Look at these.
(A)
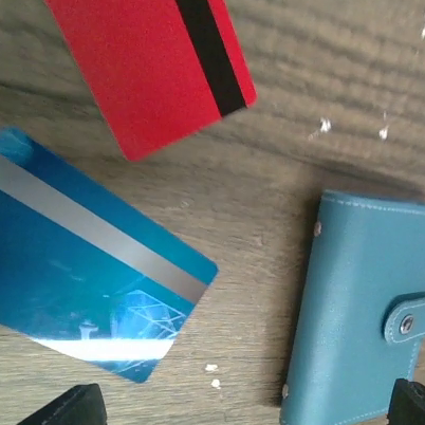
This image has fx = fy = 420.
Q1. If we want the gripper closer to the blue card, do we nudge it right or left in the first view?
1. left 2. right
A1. 1

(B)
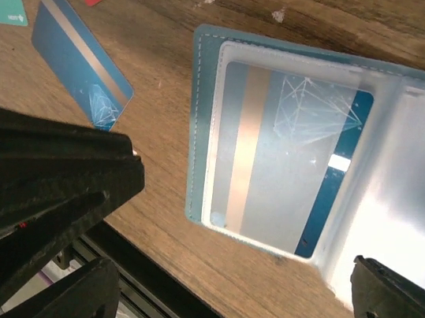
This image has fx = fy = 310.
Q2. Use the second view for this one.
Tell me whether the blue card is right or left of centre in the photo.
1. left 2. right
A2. 1

